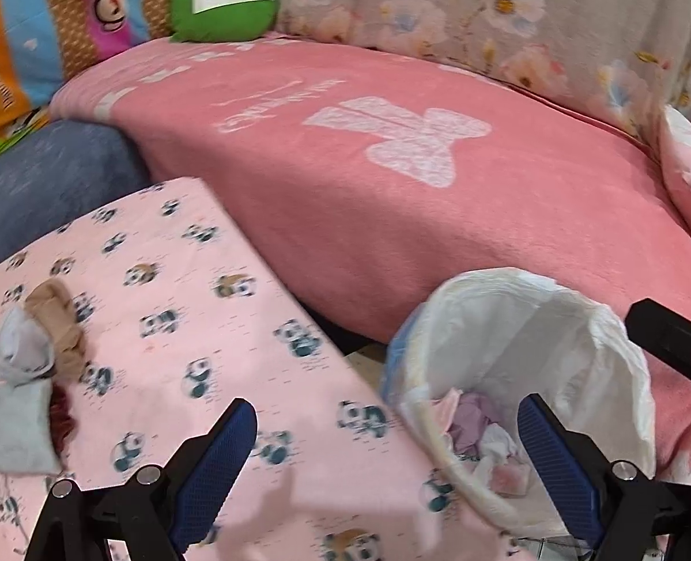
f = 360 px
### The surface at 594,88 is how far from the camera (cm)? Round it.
Approx. 62 cm.

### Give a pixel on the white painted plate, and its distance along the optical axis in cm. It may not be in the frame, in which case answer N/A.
N/A

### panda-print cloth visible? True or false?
True.

